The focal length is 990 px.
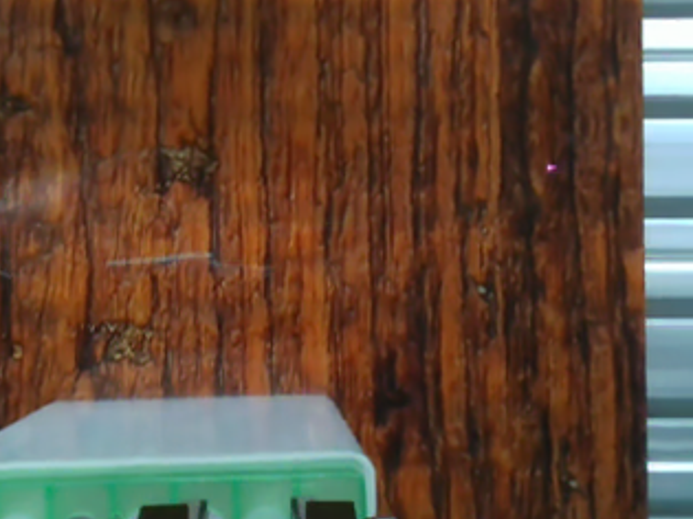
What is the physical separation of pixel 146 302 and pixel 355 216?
3.61 inches

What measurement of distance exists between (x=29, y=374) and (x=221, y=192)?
4.23 inches

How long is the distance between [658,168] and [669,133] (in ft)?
0.048

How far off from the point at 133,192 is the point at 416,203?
0.115 meters

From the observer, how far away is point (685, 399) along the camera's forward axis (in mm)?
414

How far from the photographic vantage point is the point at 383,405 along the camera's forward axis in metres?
0.404

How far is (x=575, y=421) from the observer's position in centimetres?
40.9

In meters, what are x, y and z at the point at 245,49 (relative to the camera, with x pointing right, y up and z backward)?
(-0.041, 0.085, -0.398)

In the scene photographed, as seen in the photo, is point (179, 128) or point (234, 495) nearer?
point (234, 495)

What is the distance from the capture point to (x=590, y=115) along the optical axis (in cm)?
40.7

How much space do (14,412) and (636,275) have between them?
25.7 centimetres

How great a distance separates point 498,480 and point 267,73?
7.42 inches

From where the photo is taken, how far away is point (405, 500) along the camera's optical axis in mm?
405

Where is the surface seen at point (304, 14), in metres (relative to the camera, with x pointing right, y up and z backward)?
(-0.017, 0.099, -0.399)

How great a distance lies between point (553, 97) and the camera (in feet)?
1.333

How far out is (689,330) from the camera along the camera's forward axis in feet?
1.356

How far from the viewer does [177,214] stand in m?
0.398

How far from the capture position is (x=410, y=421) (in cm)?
40.5

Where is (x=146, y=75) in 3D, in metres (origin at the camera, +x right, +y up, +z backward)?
(-0.081, 0.074, -0.396)

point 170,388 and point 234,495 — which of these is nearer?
point 234,495
